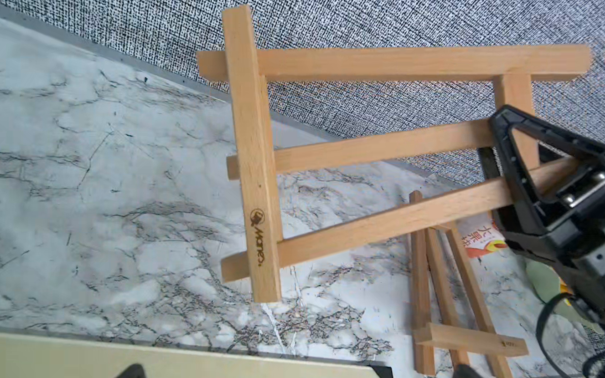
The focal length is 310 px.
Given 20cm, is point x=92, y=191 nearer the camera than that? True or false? false
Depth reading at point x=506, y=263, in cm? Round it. about 63cm
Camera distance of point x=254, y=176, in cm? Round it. about 17cm
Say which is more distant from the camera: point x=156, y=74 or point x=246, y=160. point x=156, y=74
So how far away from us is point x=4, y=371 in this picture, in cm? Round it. about 20cm
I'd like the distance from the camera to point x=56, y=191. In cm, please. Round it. about 28cm
